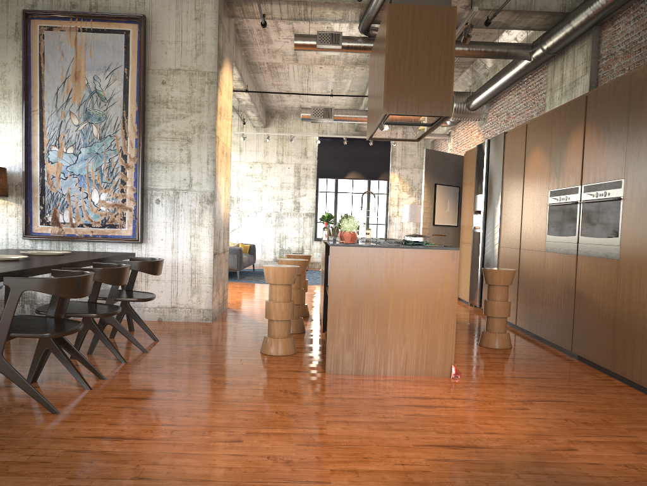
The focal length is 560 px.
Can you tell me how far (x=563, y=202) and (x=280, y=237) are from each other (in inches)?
514

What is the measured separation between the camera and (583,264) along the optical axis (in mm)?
6256

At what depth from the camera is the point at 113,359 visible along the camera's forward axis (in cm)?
568

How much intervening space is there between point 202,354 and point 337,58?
29.3 ft

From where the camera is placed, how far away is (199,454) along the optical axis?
3.44 m

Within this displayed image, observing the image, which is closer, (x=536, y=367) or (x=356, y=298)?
(x=356, y=298)

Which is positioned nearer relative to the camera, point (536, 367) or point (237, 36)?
point (536, 367)

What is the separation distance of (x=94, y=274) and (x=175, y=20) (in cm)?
474

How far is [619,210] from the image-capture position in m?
5.57

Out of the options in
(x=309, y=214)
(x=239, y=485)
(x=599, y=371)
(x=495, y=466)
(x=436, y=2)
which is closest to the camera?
(x=239, y=485)

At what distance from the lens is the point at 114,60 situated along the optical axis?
7697 millimetres

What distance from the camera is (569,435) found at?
3.98 metres

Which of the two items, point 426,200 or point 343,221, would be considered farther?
point 426,200

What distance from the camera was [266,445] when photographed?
142 inches

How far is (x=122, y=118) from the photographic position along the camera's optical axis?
7.75 m

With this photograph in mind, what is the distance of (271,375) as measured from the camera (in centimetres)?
528

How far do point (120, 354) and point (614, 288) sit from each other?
5.12 meters

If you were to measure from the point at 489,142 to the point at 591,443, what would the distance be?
684 centimetres

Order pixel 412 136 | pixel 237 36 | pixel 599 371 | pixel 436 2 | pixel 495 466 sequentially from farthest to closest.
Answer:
pixel 237 36
pixel 412 136
pixel 599 371
pixel 436 2
pixel 495 466

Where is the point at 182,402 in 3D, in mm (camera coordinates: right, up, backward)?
(-1110, -1112, -4400)

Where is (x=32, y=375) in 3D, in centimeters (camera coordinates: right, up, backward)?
(-247, -97, -474)

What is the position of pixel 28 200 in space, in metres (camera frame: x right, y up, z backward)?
(-4.14, 0.85, -7.85)

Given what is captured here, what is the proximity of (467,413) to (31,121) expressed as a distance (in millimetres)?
6894
